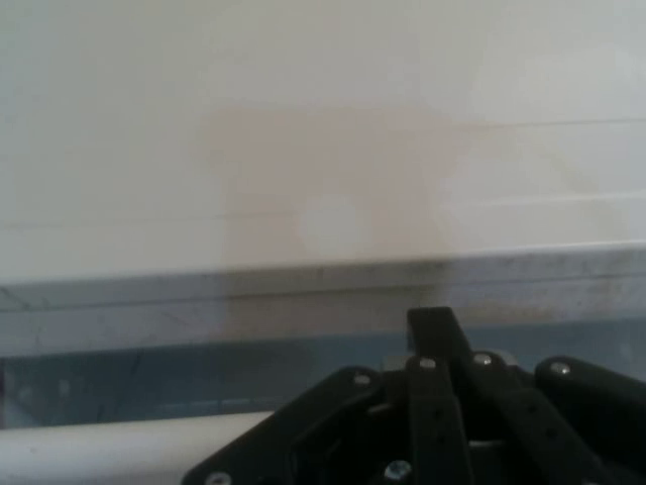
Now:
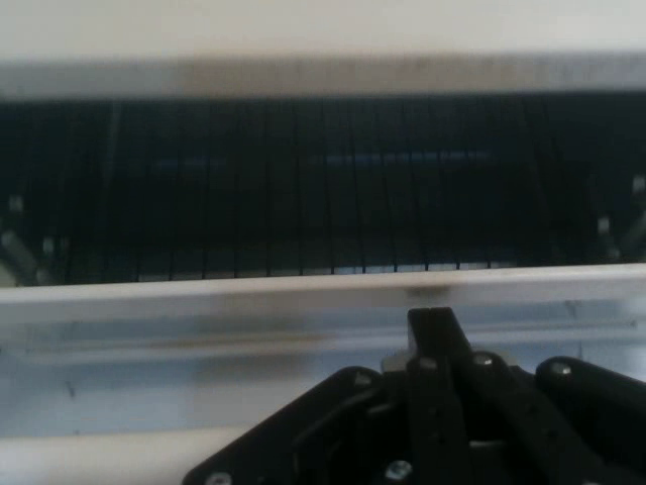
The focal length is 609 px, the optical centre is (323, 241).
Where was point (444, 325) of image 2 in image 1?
on the gripper
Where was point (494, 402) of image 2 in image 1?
on the gripper
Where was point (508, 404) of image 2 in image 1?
on the gripper
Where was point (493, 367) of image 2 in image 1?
on the gripper
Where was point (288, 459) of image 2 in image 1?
on the gripper
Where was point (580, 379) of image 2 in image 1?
on the gripper
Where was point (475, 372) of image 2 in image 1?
on the gripper
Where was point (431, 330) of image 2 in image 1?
on the gripper
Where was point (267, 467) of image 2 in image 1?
on the gripper
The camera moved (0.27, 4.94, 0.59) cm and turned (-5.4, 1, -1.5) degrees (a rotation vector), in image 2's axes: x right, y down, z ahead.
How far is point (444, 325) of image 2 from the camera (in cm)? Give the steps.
Same point in image 1: it moves with the camera, so can't triangulate
Estimated depth ≈ 15.9 cm
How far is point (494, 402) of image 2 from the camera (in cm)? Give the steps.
Same point in image 1: it moves with the camera, so can't triangulate
Estimated depth ≈ 11.6 cm
